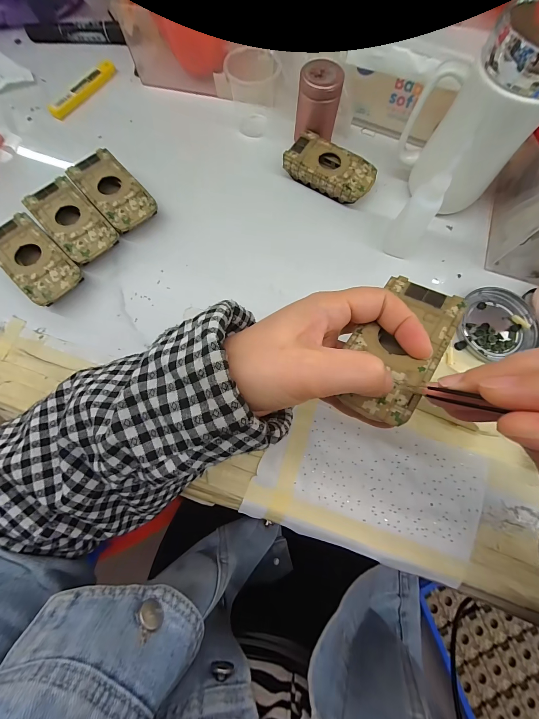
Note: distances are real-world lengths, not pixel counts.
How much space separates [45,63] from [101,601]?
1.962 ft

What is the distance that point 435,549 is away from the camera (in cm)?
22.9

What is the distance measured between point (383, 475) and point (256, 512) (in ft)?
0.371

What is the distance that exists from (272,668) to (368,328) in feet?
0.882

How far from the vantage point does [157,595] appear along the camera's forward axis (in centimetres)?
19.3

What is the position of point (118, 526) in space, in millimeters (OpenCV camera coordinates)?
(-107, 117, 198)

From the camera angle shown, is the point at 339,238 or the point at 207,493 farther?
the point at 339,238

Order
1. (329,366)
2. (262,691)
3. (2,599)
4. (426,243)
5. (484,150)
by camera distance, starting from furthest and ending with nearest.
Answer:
(426,243)
(484,150)
(262,691)
(2,599)
(329,366)

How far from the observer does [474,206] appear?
1.060 ft

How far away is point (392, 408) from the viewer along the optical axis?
0.498 feet

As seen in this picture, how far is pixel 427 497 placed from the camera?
240mm

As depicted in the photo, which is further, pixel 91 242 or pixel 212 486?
pixel 91 242

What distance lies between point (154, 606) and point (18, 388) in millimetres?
218

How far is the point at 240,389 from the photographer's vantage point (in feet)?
0.448

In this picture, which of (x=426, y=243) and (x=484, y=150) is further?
(x=426, y=243)

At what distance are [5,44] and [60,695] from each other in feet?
2.165

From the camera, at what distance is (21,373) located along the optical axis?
0.846ft

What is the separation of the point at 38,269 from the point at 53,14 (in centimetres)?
41.0

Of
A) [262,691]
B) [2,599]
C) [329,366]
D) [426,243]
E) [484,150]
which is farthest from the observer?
[426,243]

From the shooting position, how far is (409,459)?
0.247 m

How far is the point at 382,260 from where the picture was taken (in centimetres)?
30.3

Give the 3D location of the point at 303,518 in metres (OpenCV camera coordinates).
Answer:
(0.028, 0.132, 0.234)

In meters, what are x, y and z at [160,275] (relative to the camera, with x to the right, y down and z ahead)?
(-0.112, -0.086, 0.287)
